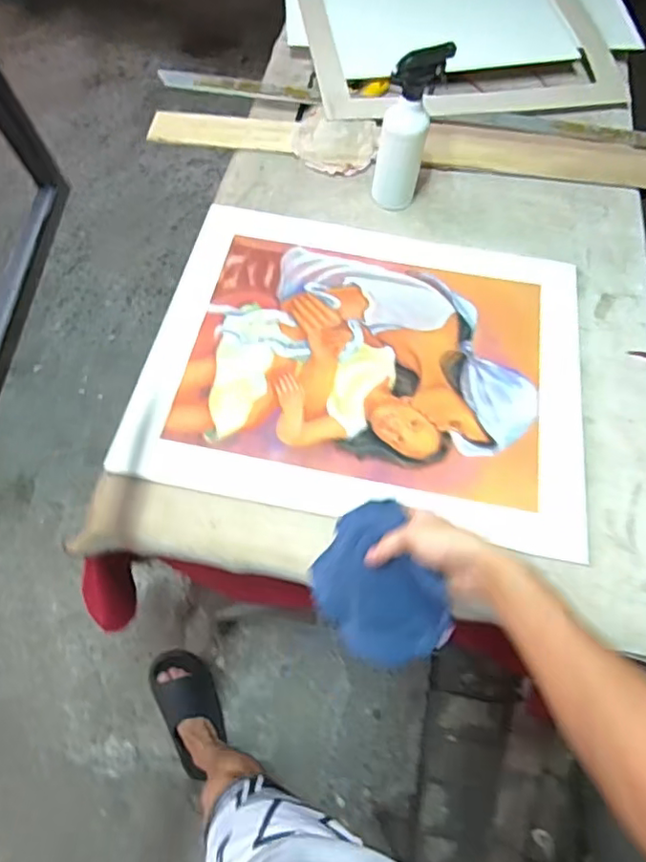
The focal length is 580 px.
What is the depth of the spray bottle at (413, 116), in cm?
87.0
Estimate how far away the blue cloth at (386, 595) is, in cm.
54.4
